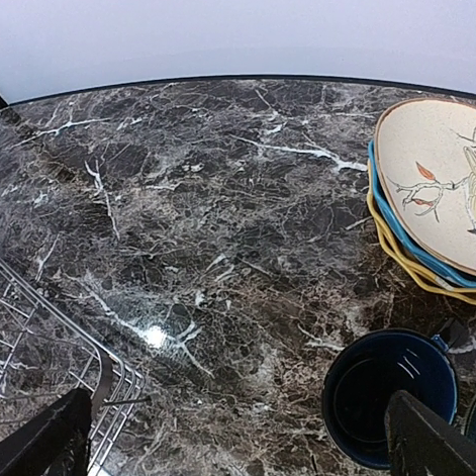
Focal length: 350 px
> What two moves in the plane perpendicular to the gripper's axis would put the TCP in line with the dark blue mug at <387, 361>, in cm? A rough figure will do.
Go 10 centimeters right and 8 centimeters down.
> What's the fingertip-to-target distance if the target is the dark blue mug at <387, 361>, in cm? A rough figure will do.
16 centimeters.
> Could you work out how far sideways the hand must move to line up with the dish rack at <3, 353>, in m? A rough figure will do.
Approximately 0.31 meters left.
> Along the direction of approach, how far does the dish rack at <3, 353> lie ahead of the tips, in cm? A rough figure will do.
20 centimeters or so.
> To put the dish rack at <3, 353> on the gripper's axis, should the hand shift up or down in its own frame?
Move down.
